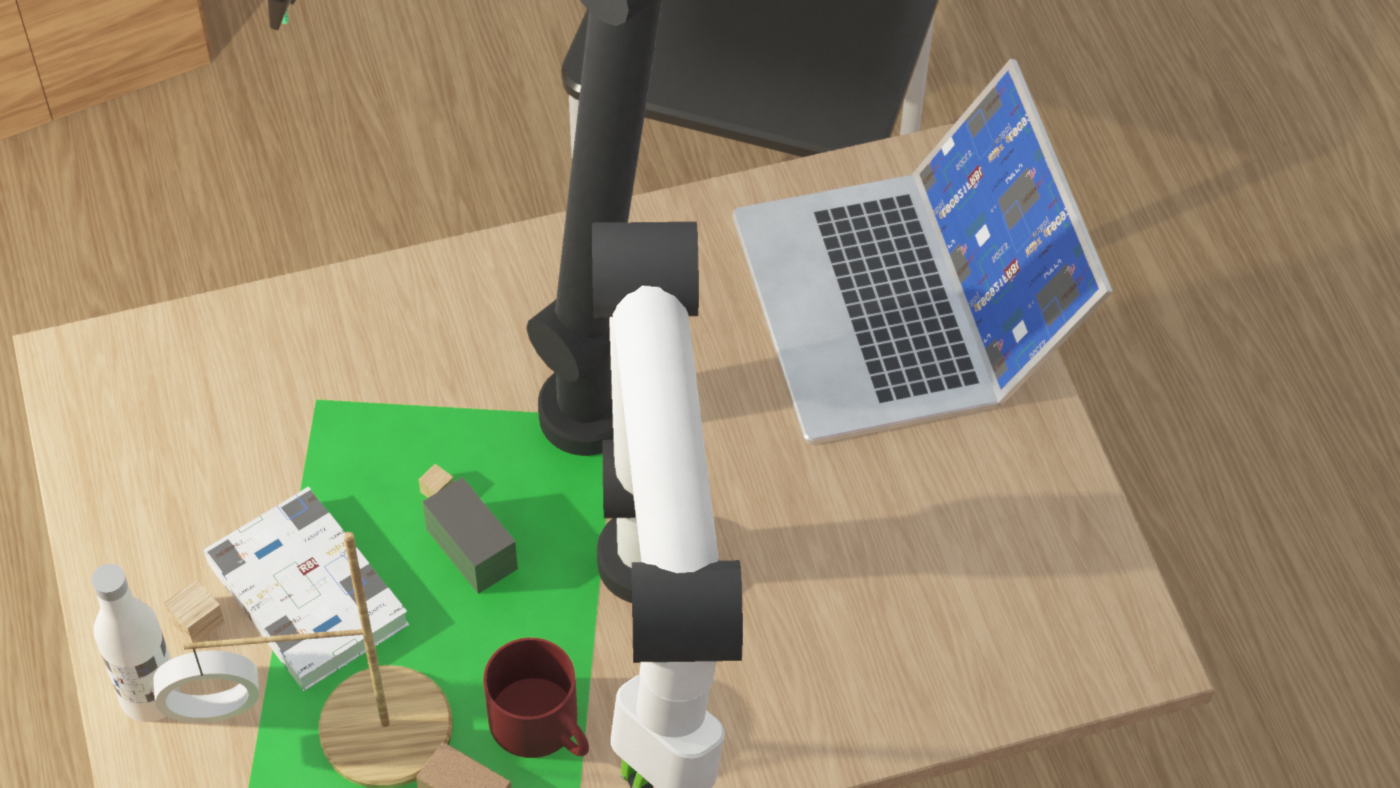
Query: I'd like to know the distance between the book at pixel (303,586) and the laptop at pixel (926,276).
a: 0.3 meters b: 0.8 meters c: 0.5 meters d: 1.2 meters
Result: b
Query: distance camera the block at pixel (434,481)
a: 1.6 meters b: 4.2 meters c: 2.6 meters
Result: c
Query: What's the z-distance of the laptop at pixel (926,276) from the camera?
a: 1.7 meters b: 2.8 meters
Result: b
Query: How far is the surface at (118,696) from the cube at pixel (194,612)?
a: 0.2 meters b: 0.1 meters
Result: b
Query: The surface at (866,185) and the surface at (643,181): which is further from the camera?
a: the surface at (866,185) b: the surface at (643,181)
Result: b
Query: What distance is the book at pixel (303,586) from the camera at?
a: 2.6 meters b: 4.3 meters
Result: a
